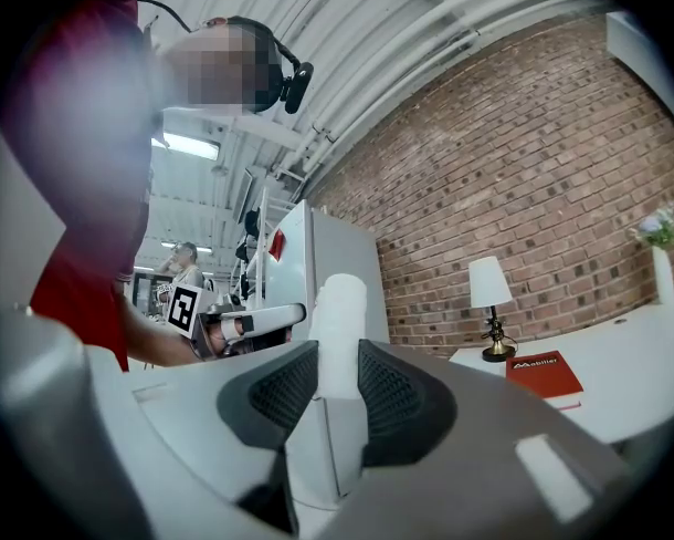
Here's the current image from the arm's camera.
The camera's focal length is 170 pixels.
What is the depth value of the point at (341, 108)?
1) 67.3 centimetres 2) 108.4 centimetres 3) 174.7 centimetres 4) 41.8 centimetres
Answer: 2)
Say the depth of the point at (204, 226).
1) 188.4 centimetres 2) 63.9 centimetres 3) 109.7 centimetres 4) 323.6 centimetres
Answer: 4)
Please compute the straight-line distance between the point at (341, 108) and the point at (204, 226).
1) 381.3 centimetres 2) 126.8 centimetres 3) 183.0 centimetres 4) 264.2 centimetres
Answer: 1)
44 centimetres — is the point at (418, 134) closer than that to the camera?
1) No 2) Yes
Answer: 1)
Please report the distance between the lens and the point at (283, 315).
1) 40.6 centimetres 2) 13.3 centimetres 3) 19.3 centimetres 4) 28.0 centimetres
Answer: 3)
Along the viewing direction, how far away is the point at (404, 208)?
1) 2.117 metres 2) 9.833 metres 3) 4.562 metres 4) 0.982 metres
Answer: 4)
